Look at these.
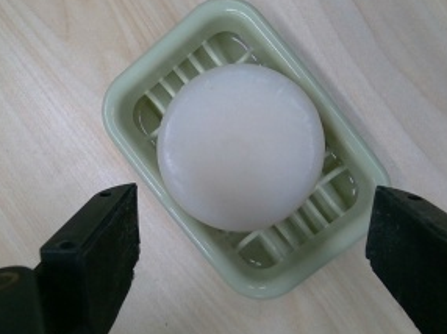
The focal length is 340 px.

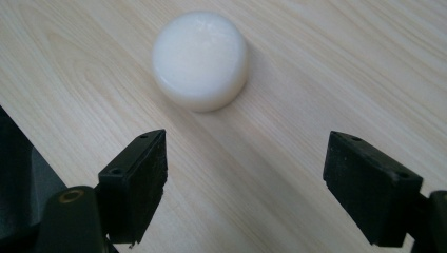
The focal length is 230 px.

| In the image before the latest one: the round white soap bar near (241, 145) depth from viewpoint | 4.9 inches |
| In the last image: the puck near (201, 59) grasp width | 2.6 inches |
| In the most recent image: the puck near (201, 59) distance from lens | 5.7 inches |
